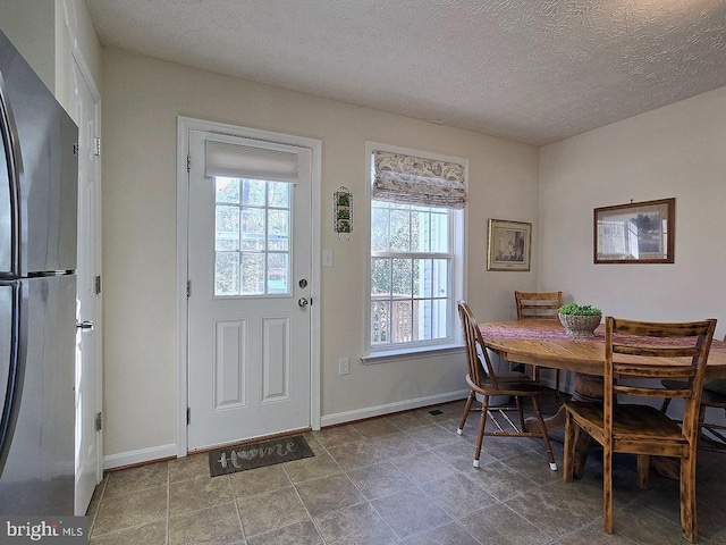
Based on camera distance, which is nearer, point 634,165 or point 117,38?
point 117,38

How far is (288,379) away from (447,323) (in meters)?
1.52

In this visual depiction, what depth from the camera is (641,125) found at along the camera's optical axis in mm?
2951

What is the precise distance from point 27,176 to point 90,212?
137cm

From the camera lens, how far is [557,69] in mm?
2283

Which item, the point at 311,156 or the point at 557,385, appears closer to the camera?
the point at 311,156

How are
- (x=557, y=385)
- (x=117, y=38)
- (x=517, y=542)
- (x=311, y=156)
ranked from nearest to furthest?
(x=517, y=542), (x=117, y=38), (x=311, y=156), (x=557, y=385)

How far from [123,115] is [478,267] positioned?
2.89m

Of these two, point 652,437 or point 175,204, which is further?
point 175,204

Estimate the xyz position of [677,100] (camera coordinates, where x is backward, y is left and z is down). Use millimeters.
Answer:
(-2695, -2300, -1256)

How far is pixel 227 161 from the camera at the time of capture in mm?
2350

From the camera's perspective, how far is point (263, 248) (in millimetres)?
2496

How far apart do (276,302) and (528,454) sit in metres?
1.90

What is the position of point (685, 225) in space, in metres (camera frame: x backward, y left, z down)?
(-2.70, -2.36, -0.34)

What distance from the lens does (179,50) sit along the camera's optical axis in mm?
2115

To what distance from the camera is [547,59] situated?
2.17 metres

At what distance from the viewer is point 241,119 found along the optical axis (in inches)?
95.6

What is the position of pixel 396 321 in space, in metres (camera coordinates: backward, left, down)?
(-3.11, -0.28, 0.42)

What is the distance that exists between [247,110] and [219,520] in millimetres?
2343

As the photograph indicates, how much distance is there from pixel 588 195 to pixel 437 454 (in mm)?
2635

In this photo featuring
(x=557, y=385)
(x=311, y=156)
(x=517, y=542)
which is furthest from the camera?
(x=557, y=385)

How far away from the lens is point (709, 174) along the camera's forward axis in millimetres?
2578

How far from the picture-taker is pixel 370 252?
2.89 m
